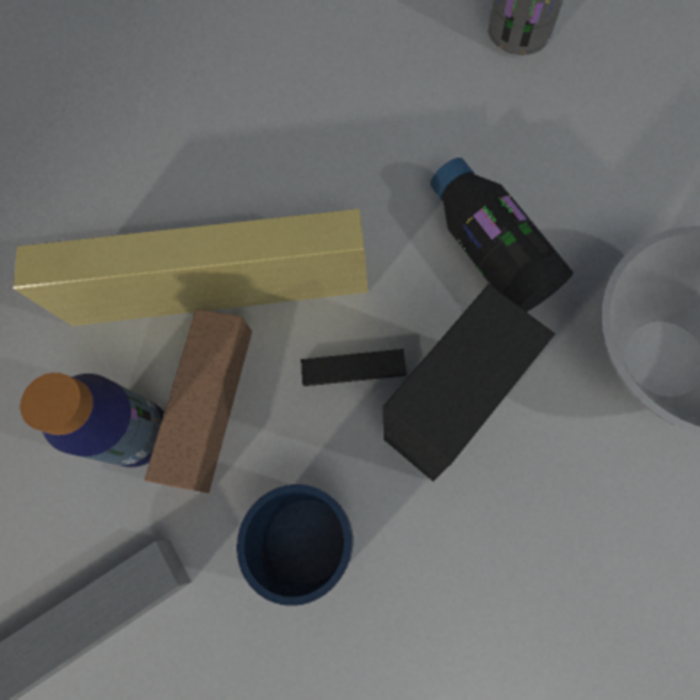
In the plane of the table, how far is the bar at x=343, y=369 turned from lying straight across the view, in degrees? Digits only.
5

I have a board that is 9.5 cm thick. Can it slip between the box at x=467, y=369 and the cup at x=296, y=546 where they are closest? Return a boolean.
False

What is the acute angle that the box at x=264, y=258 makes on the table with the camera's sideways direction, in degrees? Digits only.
6

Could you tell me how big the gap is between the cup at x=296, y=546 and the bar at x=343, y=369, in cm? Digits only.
7.1

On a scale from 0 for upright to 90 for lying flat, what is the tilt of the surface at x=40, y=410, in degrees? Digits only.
90

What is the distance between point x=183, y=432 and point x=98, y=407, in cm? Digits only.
6.0

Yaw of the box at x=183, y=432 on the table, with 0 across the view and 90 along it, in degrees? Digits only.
79

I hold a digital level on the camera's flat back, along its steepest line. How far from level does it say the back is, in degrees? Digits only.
18

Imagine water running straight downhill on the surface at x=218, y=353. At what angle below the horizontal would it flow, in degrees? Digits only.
0

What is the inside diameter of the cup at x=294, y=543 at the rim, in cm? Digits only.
5.4

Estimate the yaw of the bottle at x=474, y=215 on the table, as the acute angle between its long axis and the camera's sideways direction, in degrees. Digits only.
58

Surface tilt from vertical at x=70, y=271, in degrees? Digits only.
90

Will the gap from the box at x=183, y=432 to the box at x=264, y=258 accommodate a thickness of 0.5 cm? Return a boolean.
True

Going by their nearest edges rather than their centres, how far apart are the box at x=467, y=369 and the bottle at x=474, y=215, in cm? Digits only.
3.5

